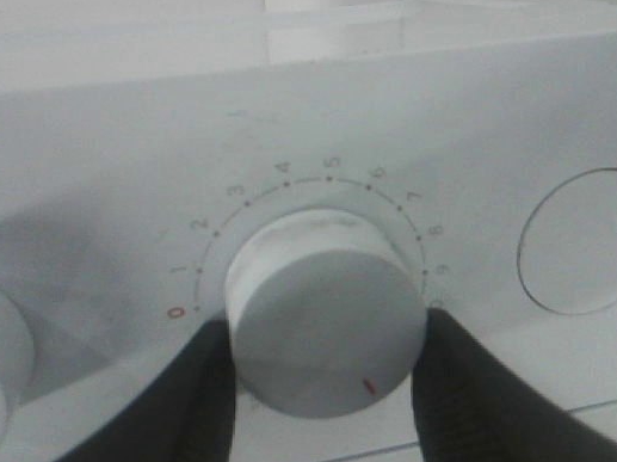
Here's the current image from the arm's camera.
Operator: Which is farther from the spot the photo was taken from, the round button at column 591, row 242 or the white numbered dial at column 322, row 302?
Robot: That would be the round button.
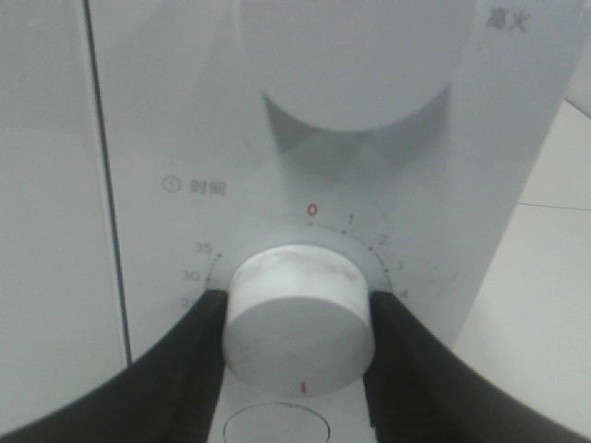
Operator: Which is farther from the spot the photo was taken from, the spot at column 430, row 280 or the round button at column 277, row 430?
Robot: That would be the round button at column 277, row 430.
